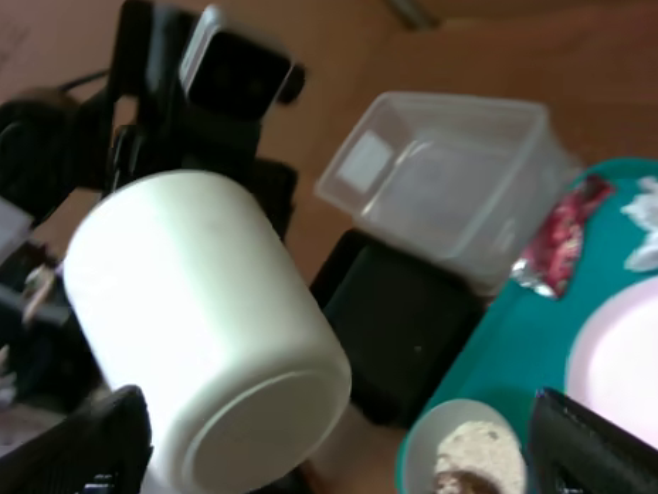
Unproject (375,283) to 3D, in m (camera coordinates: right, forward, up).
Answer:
(0.066, 0.656, -0.051)

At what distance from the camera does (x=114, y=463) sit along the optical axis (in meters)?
0.082

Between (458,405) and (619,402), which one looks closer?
(619,402)

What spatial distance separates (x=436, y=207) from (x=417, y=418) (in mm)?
287

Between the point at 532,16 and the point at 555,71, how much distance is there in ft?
0.494

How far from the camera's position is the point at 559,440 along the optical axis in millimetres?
81

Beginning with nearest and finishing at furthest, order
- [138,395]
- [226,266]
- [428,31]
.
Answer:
[138,395] < [226,266] < [428,31]

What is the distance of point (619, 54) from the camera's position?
21.45 inches

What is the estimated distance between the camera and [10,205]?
266 mm

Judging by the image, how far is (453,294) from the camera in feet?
1.793

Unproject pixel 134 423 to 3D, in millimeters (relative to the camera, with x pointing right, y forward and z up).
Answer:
(-38, 90, -34)

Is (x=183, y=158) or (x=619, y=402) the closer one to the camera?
(x=183, y=158)

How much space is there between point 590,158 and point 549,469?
1.666 feet

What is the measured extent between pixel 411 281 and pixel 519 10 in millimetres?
481

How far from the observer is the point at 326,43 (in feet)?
3.253

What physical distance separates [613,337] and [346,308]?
35.9 centimetres

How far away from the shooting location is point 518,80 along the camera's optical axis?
2.141ft

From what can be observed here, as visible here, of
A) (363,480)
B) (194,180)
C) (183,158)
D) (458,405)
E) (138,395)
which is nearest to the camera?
(138,395)

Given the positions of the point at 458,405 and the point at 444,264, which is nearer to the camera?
the point at 458,405

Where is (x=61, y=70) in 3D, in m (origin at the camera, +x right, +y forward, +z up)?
(-0.486, 0.834, 0.321)

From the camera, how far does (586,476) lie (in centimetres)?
7.3

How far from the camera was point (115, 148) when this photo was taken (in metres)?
0.228

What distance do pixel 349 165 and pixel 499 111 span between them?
256 mm
